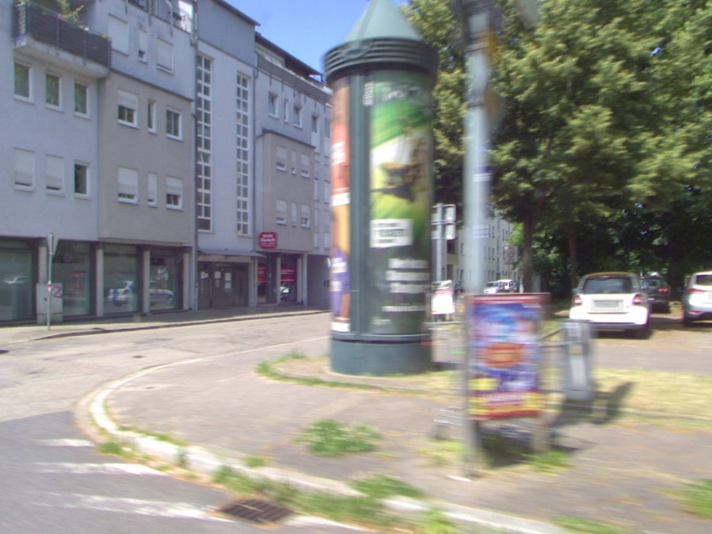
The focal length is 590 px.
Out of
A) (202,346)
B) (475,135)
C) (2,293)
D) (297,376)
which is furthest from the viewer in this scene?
(2,293)

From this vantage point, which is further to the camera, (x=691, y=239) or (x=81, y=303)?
(x=691, y=239)

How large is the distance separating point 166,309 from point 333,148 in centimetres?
1859

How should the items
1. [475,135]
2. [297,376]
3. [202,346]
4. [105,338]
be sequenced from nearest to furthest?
[475,135] → [297,376] → [202,346] → [105,338]

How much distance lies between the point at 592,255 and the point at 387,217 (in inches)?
1225

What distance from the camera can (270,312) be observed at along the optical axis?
28.0 metres

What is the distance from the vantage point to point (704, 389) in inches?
274

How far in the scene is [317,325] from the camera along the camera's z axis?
20.8 metres

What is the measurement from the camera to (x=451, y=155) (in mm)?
17243

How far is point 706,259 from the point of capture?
1313 inches

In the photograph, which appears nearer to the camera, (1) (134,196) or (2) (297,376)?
(2) (297,376)

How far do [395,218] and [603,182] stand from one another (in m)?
9.88

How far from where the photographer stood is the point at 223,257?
27.5m

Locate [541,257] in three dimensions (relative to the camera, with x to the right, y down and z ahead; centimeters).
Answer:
(1024, -49, 3354)

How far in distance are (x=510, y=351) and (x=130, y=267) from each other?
2133 cm

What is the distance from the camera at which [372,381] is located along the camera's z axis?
7.55m

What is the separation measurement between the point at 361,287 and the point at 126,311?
58.0ft

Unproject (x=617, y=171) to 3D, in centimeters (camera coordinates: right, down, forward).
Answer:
(710, -250, 1666)

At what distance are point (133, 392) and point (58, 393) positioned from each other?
1102 millimetres

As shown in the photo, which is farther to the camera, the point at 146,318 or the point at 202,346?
the point at 146,318

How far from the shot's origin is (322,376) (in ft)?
26.1

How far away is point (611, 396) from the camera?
6.55 m

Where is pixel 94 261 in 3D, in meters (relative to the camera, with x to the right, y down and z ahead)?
(-9.82, -0.21, 21.45)
